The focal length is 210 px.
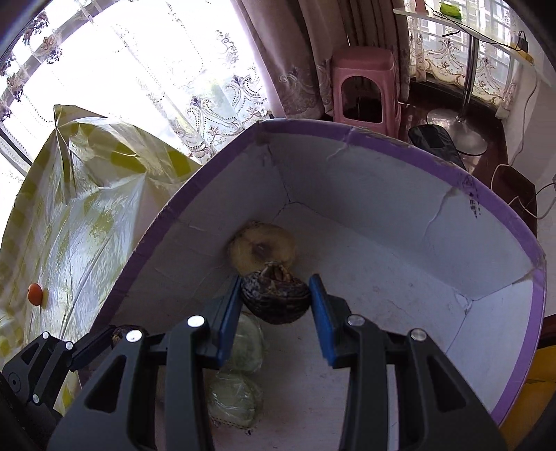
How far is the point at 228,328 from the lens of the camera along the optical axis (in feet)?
0.268

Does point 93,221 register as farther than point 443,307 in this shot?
Yes

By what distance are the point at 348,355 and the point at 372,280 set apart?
0.445 feet

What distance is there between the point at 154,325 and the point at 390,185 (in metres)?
0.243

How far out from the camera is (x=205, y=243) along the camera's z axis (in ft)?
0.607

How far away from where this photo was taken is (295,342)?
0.179 m

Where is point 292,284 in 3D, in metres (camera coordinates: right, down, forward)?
(0.008, 0.030, 0.109)

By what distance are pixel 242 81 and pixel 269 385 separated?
103.0cm

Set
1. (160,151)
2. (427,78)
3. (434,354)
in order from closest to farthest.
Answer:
(434,354) < (160,151) < (427,78)

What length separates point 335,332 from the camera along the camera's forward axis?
74 mm

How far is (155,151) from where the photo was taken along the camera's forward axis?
0.313 meters

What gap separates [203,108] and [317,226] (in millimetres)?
859

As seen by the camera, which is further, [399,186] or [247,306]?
[399,186]

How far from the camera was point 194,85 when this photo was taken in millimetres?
678

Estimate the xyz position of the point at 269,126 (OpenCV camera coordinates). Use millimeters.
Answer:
(-6, -81, 156)

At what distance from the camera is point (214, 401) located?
0.458ft

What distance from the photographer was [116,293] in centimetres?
12.7
